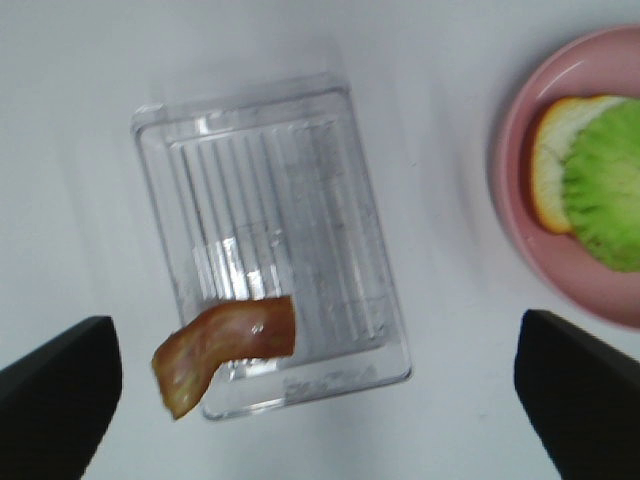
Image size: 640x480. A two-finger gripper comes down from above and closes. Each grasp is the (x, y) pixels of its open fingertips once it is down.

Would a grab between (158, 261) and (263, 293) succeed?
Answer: No

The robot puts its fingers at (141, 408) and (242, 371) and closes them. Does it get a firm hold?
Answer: Yes

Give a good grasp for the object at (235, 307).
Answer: [[173, 301], [189, 427]]

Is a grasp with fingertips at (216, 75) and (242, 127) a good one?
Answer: No

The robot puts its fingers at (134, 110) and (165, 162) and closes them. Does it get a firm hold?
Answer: Yes

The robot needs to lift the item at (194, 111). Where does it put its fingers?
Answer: [[161, 98], [185, 151]]

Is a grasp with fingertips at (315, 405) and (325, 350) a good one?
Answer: Yes

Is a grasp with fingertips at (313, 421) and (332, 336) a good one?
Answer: Yes

